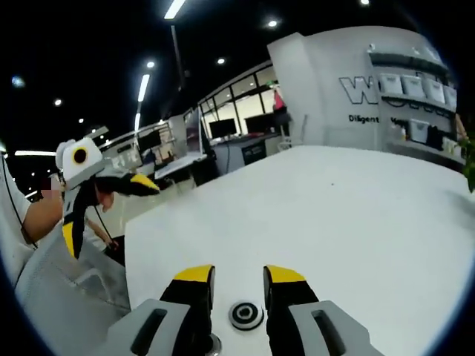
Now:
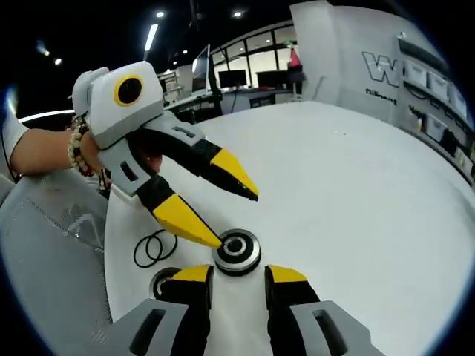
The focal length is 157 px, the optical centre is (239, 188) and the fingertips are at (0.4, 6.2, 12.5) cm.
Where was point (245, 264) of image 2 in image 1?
[252, 323]
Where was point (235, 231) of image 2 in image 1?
[244, 301]
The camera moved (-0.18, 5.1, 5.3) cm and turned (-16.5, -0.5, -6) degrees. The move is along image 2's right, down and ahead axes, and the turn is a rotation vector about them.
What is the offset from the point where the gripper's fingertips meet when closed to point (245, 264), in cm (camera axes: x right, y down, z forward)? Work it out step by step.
In image 1: (252, 323)
Lens distortion: too large to triangulate
Depth ≈ 11.4 cm
Right of the camera ≈ 0.5 cm
Down from the camera ≈ 6.0 cm
From the fingertips = (right, down, depth) − fingertips = (0.5, 6.0, 11.4) − (0.4, 6.2, 12.5) = (0.1, -0.2, -1.1) cm
Would the fingertips close on that exact spot? yes
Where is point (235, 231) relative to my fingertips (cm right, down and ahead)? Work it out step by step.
In image 1: (244, 301)
Lens distortion: too large to triangulate
Depth ≈ 14.0 cm
Right of the camera = (x − centre x) × depth ÷ focal length = (235 − 239) × 14.0 ÷ 157 = -0.4 cm
Down from the camera = (y − centre y) × depth ÷ focal length = (231 − 188) × 14.0 ÷ 157 = 3.8 cm
From the fingertips = (right, down, depth) − fingertips = (-0.4, 3.8, 14.0) − (0.4, 6.2, 12.5) = (-0.8, -2.4, 1.5) cm
Would the fingertips close on that exact spot? no
